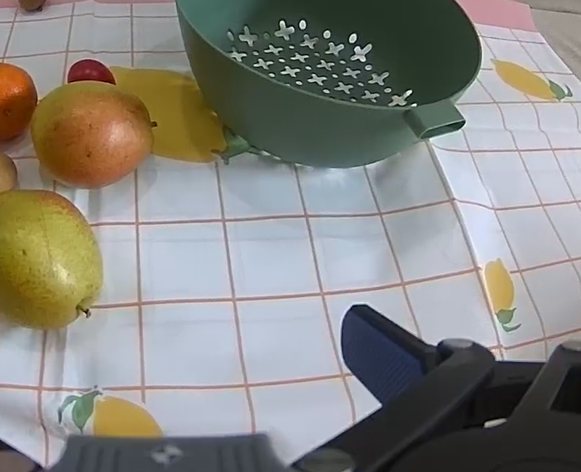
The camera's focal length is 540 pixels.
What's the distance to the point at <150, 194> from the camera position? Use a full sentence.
Measured from the camera, the point at <150, 194> is 0.306 m away.
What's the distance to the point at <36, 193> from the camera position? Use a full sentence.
Measured from the camera, the point at <36, 193> is 0.234 m away.
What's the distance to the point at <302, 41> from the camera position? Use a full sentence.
Measured from the camera, the point at <302, 41> is 0.409 m away.
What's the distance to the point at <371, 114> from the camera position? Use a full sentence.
Measured from the camera, the point at <371, 114> is 0.264 m away.
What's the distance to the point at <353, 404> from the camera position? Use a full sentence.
Measured from the camera, the point at <353, 404> is 0.260 m away.
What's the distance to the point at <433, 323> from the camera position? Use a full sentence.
Measured from the camera, the point at <433, 323> is 0.298 m away.
